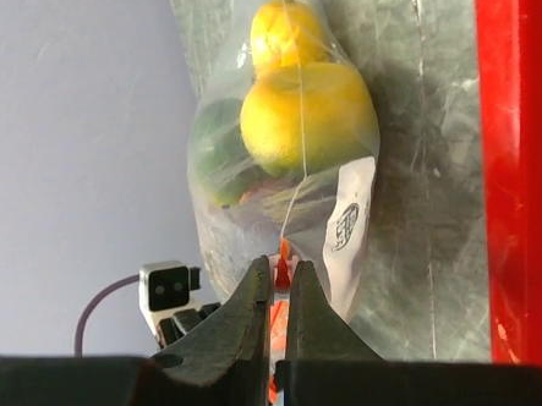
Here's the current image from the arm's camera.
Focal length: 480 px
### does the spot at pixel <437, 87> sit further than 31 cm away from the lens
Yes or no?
No.

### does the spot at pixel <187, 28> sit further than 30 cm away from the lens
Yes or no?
Yes.

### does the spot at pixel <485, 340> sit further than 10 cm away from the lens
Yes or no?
Yes.

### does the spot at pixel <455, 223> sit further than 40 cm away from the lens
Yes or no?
No.

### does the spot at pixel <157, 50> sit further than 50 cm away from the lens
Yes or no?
Yes.

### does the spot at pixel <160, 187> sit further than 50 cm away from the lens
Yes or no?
Yes.

